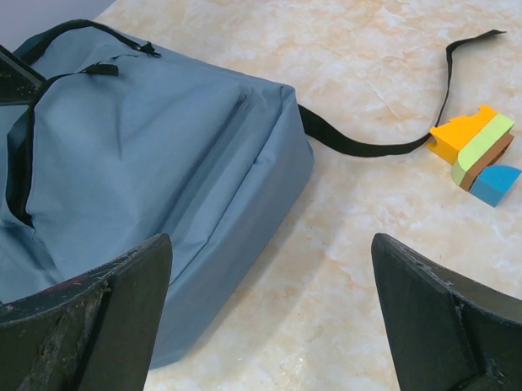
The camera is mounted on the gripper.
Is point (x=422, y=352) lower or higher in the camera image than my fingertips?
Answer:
Point (x=422, y=352) is lower in the camera image.
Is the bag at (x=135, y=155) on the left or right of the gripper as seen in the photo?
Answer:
Easy: left.
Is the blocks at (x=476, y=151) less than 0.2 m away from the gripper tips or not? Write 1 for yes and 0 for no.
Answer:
0
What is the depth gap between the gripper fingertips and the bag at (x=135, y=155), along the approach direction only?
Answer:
13 cm along the approach axis.
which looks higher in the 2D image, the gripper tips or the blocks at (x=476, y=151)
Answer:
In the 2D image, the blocks at (x=476, y=151) appears higher than the gripper tips.
